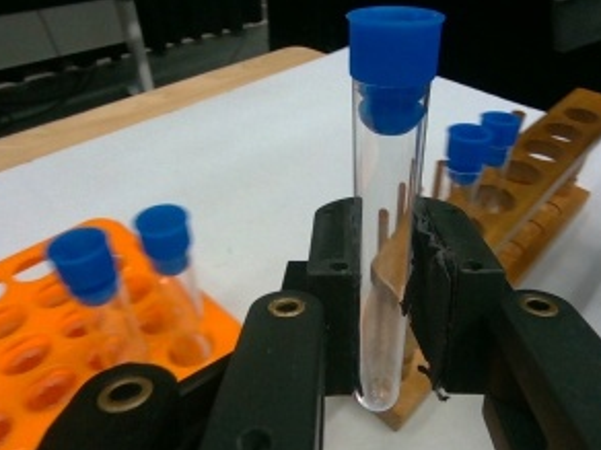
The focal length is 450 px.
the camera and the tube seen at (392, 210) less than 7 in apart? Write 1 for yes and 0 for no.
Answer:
1
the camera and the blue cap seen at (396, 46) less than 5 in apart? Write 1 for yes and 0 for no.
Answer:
1
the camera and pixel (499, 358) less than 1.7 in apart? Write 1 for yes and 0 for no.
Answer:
0
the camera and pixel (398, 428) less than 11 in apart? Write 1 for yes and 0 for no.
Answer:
1
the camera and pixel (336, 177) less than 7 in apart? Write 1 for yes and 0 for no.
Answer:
0
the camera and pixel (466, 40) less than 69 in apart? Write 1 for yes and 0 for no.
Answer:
1
